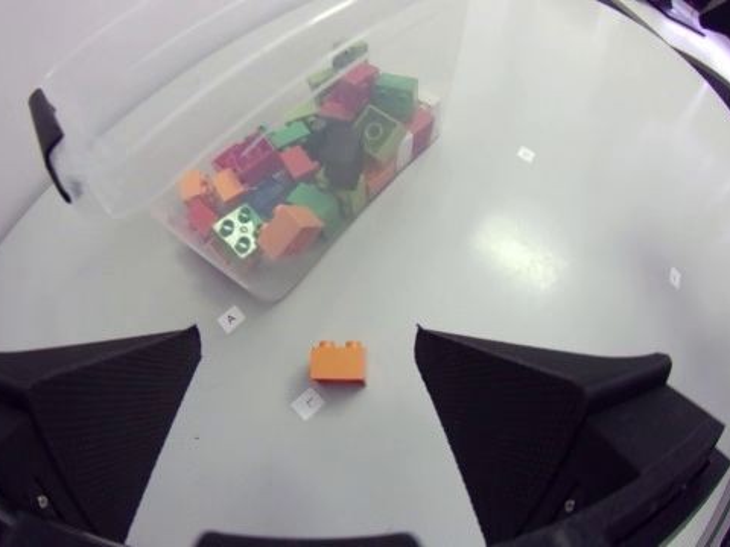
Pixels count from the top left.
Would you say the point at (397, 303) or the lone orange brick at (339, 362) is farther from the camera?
the point at (397, 303)
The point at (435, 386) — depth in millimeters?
about 93 mm
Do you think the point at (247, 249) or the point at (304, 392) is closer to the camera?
the point at (247, 249)
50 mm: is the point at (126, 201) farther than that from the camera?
yes
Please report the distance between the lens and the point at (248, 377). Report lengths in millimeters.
about 220 mm
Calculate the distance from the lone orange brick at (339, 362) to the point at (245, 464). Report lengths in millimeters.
about 99 mm
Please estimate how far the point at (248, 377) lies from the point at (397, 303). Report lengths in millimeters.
about 115 mm
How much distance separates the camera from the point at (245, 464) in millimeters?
about 194 mm
